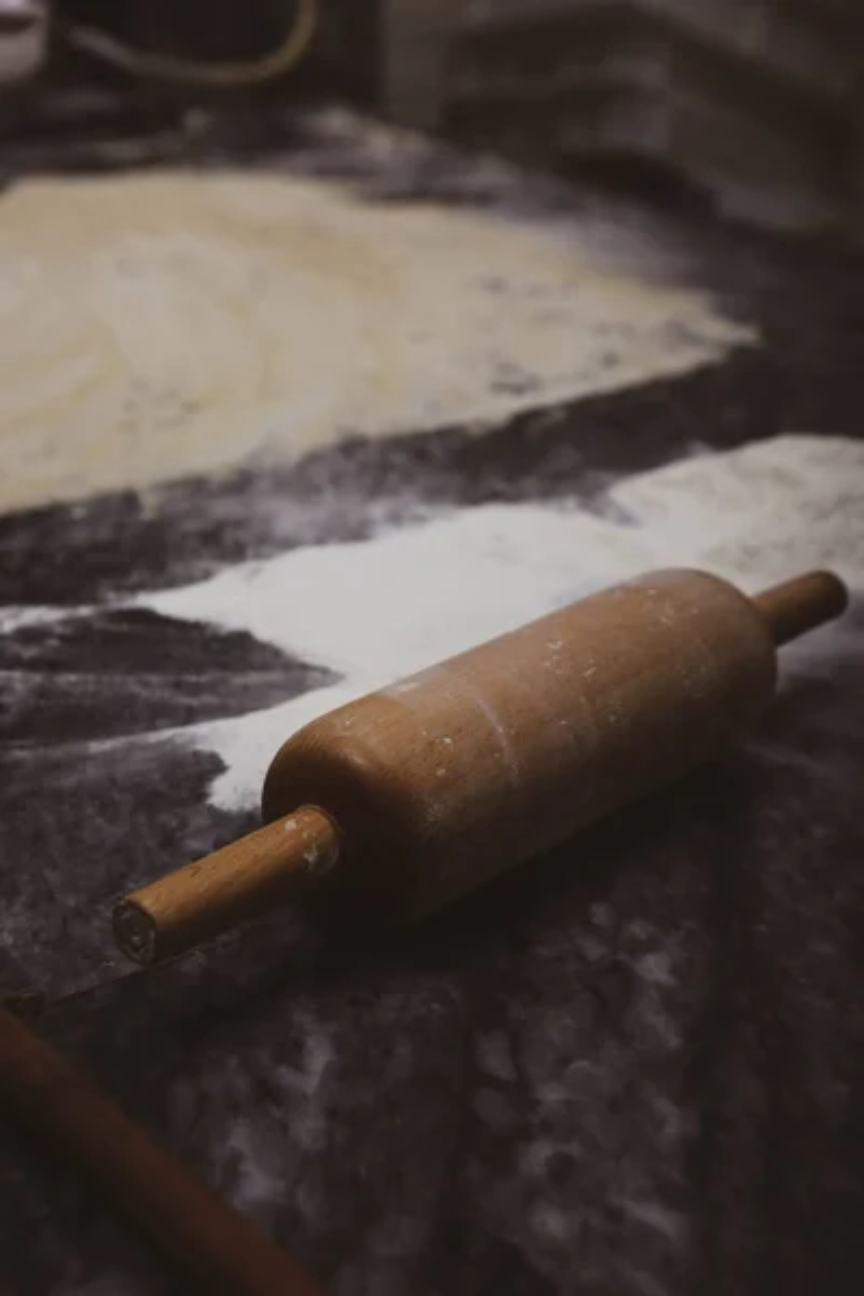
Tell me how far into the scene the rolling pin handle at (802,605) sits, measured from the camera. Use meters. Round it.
About 1.08 metres
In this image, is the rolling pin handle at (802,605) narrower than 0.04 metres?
Yes
